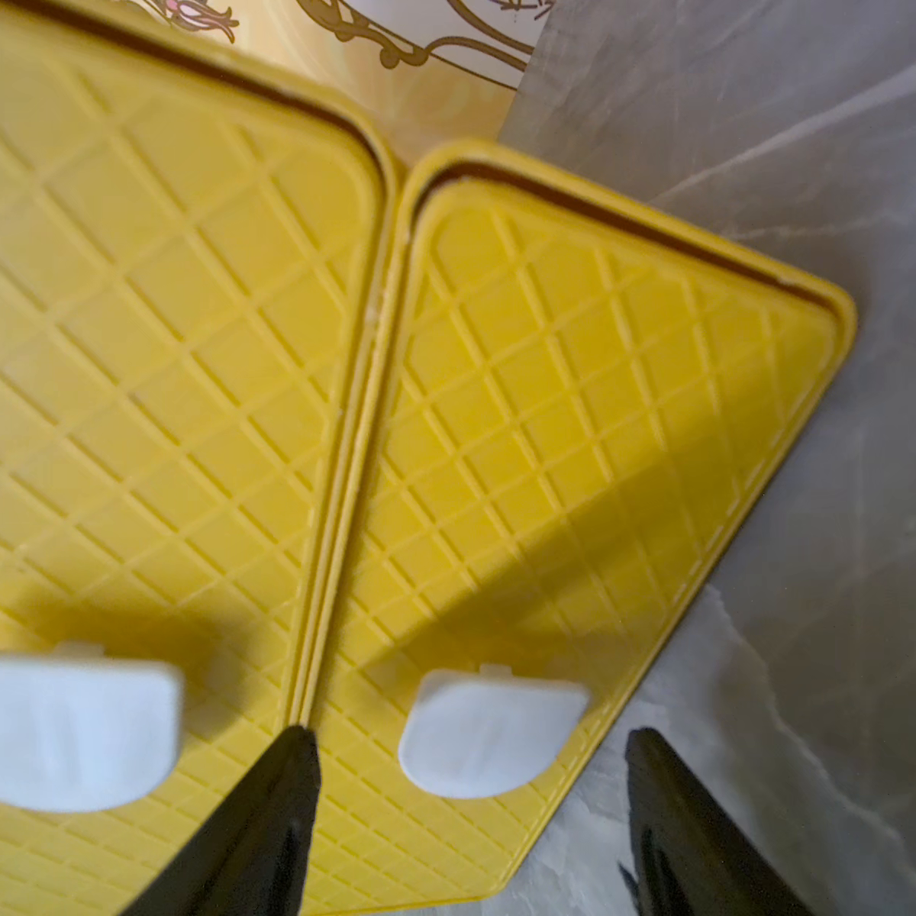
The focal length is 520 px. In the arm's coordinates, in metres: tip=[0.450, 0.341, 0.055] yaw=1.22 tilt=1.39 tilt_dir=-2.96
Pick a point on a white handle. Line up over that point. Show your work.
White handle: at (491, 730)
Where the gripper would land: (460, 753)
Offset right in the image: about 0.004 m
Offset up in the image: about 0.004 m
Image right, in the arm's axes = (cos(yaw), sin(yaw)) = (cos(1.22), sin(1.22)) = (0.344, 0.939)
Image up, in the arm's axes = (-sin(yaw), cos(yaw)) = (-0.939, 0.344)
Move = offset right * image right + offset up * image up = 0.004 * (0.344, 0.939) + 0.004 * (-0.939, 0.344) = (-0.002, 0.005) m
Target = tip + move = (0.450, 0.341) + (-0.002, 0.005) = (0.448, 0.346) m
Distance to move = sqrt((-0.002)^2 + 0.005^2) = 0.005 m
Lined up to begin with (within 0.02 m)? 0.005 < 0.02, so yes
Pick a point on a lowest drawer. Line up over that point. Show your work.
Lowest drawer: at (583, 398)
Where the gripper would land: (460, 753)
Offset right in the image: about 0.051 m
Offset up in the image: about 0.041 m
Image right, in the arm's axes = (cos(yaw), sin(yaw)) = (cos(1.22), sin(1.22)) = (0.344, 0.939)
Image up, in the arm's axes = (-sin(yaw), cos(yaw)) = (-0.939, 0.344)
Move = offset right * image right + offset up * image up = 0.051 * (0.344, 0.939) + 0.041 * (-0.939, 0.344) = (-0.021, 0.062) m
Target = tip + move = (0.450, 0.341) + (-0.021, 0.062) = (0.429, 0.403) m
Distance to move = sqrt((-0.021)^2 + 0.062^2) = 0.065 m
Lined up to begin with (within 0.02 m)? 0.065 >= 0.02, so no
